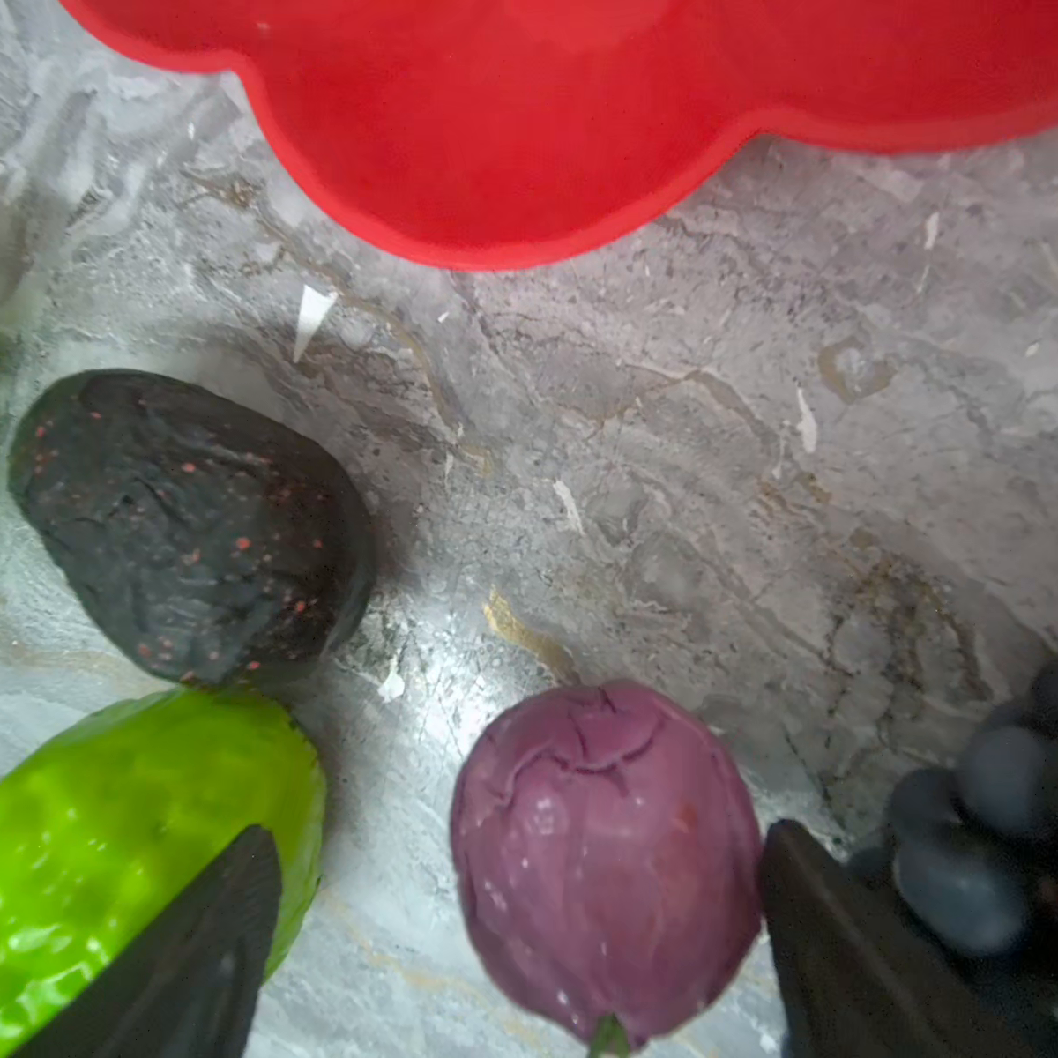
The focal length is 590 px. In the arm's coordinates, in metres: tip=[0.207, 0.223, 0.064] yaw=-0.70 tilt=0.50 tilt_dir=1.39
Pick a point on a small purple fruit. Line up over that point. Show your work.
Small purple fruit: at (605, 831)
Spot straight below the gripper: (527, 859)
Error right in the picture ≈ 0.014 m
Error up in the picture ≈ 0.009 m
Picture right, in the arm's axes = (cos(yaw), sin(yaw)) = (cos(-0.70), sin(-0.70)) = (0.765, -0.644)
Picture up, in the arm's axes = (-sin(yaw), cos(yaw)) = (0.644, 0.765)
Move = error right * picture right + error up * picture up = 0.014 * (0.765, -0.644) + 0.009 * (0.644, 0.765) = (0.017, -0.002) m
Goal = tip + move = (0.207, 0.223) + (0.017, -0.002) = (0.224, 0.221) m
Length of the move = sqrt(0.017^2 + (-0.002)^2) = 0.017 m
Lined up to begin with (within 0.02 m)? 0.017 < 0.02, so yes
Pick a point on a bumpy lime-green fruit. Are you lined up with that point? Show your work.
Bumpy lime-green fruit: at (100, 828)
Spot straight below the gripper: (527, 859)
Error right in the picture ≈ -0.083 m
Error up in the picture ≈ -0.004 m
Picture right, in the arm's axes = (cos(yaw), sin(yaw)) = (cos(-0.70), sin(-0.70)) = (0.765, -0.644)
Picture up, in the arm's axes = (-sin(yaw), cos(yaw)) = (0.644, 0.765)
Move = error right * picture right + error up * picture up = -0.083 * (0.765, -0.644) + (-0.004) * (0.644, 0.765) = (-0.066, 0.050) m
Goal = tip + move = (0.207, 0.223) + (-0.066, 0.050) = (0.141, 0.273) m
Length of the move = sqrt((-0.066)^2 + 0.050^2) = 0.083 m
Lined up (within 0.02 m)? 0.083 >= 0.02, so no
